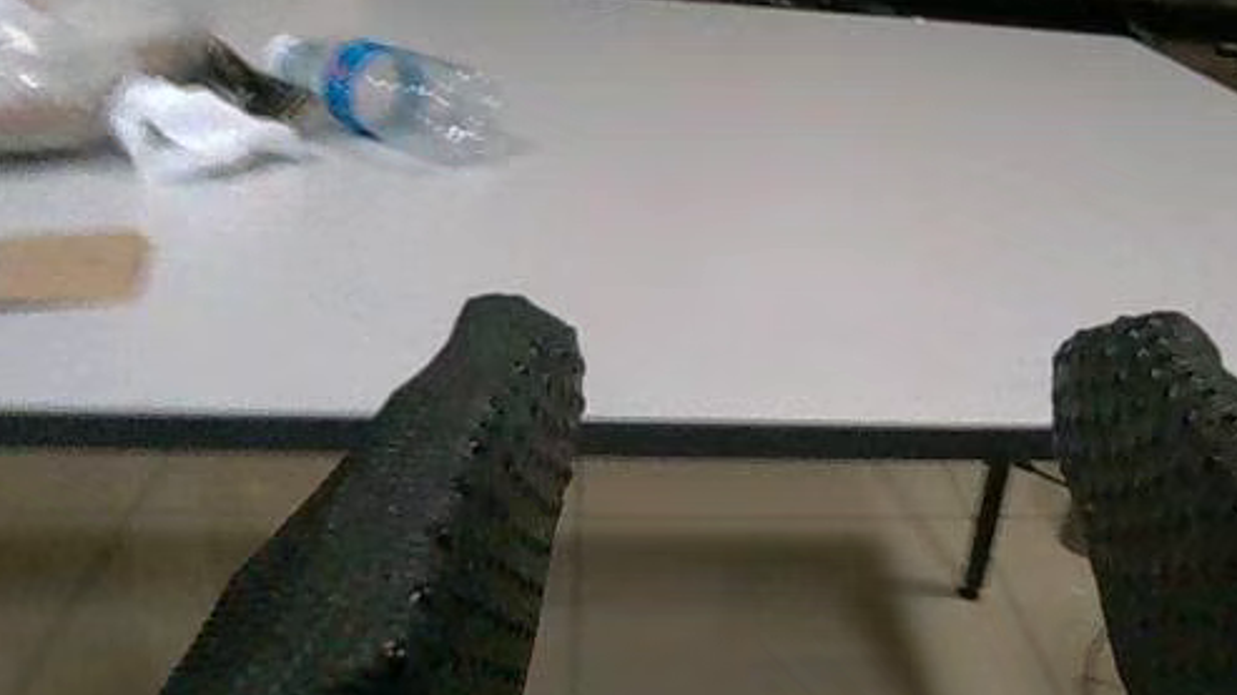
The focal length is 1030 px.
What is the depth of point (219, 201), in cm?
47.5
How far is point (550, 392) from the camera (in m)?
0.093
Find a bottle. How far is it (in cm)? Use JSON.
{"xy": [430, 106], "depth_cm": 53.2}
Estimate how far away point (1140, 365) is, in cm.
9.0
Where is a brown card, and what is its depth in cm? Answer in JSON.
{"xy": [38, 269], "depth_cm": 39.8}
